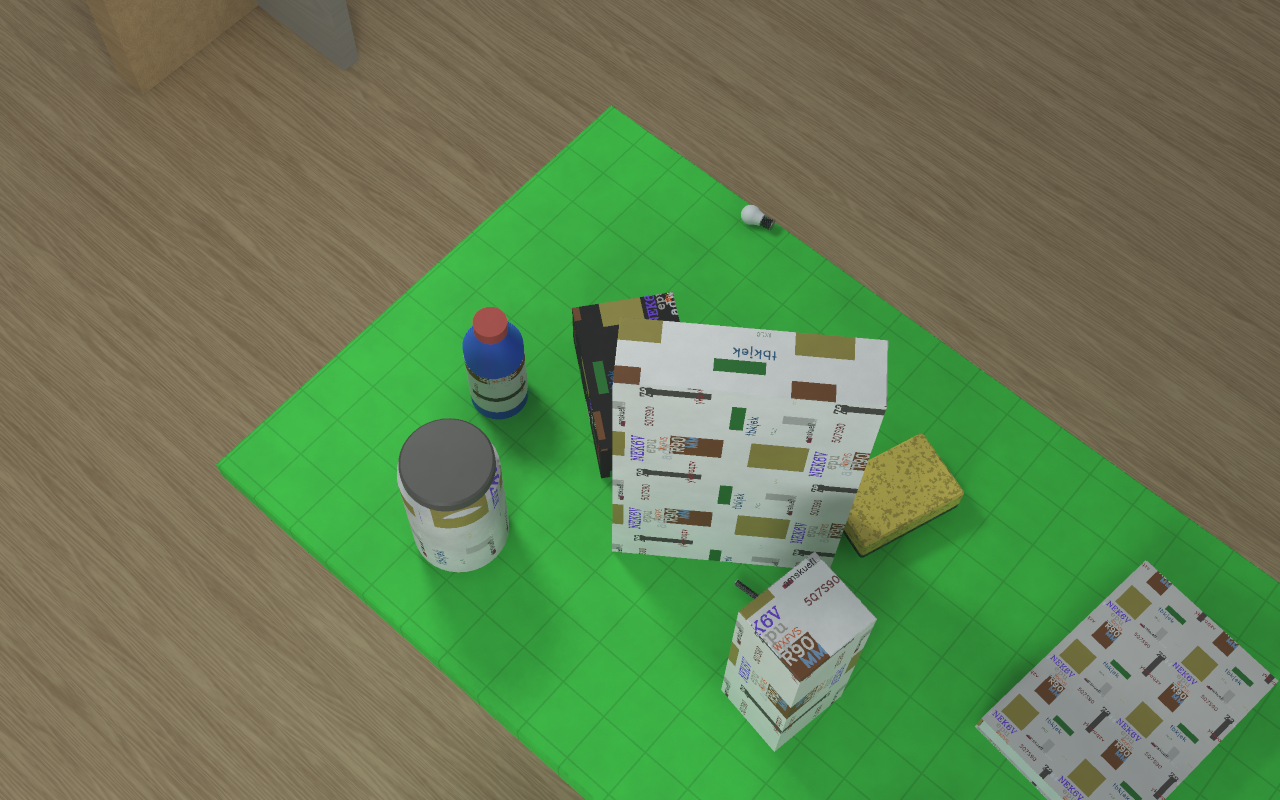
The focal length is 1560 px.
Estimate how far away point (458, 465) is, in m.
1.26
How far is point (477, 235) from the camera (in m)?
1.54
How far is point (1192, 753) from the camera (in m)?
1.29
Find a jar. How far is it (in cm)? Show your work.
Position in the image: (453, 494)
Endpoints: (405, 507), (502, 483)
Apparent span = sqrt((502 - 405)^2 + (507 - 483)^2) = 100 px
Actual span ≈ 8.1 cm
Distance = focal length * actual span / apparent span = 1560 * 8.1 / 100 = 126.4 cm
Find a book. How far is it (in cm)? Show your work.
Position in the image: (1127, 698)
Endpoints: (1062, 640), (1192, 770)
Apparent span = sqrt((1192 - 1062)^2 + (770 - 640)^2) = 184 px
Actual span ≈ 14.5 cm
Distance = focal length * actual span / apparent span = 1560 * 14.5 / 184 = 122.9 cm
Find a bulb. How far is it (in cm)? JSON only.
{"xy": [756, 217], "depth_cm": 153.6}
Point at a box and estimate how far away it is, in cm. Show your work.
Position in the image: (740, 439)
Endpoints: (613, 434), (869, 456)
Apparent span = sqrt((869 - 613)^2 + (456 - 434)^2) = 257 px
Actual span ≈ 19.3 cm
Distance = focal length * actual span / apparent span = 1560 * 19.3 / 257 = 117.2 cm
